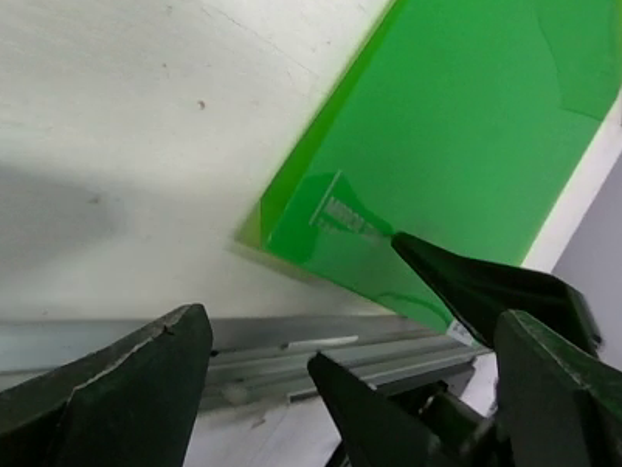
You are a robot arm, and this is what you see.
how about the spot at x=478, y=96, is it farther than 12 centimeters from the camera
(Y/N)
Y

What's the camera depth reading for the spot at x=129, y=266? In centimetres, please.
about 18.2 centimeters

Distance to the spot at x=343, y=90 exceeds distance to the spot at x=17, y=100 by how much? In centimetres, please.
about 7.7 centimeters

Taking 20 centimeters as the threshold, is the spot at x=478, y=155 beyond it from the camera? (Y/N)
Y

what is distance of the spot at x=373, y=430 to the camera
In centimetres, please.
about 27.2 centimeters

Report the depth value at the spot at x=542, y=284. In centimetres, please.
about 25.2 centimeters

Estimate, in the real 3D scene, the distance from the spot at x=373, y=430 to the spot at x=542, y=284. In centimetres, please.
about 10.0 centimeters

